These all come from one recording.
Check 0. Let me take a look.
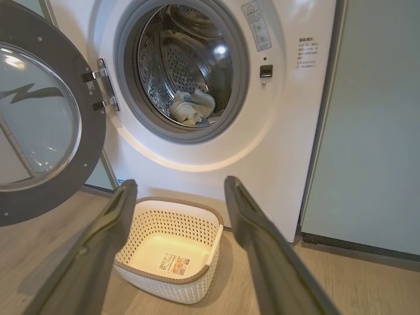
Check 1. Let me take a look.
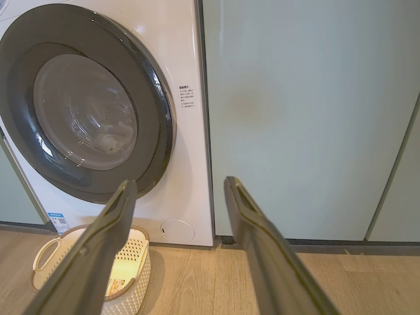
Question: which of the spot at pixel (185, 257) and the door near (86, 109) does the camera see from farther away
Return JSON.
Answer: {"value": "spot at pixel (185, 257)"}

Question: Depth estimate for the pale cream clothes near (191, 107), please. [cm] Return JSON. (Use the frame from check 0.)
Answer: {"value_cm": 68.3}

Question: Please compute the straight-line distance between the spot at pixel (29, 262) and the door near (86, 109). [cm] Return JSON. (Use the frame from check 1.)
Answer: {"value_cm": 64.7}

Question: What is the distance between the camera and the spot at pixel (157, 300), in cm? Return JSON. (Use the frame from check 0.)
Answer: {"value_cm": 53.9}

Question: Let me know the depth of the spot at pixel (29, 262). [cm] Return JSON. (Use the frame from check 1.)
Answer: {"value_cm": 69.6}

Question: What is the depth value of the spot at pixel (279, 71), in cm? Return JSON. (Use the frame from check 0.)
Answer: {"value_cm": 41.8}

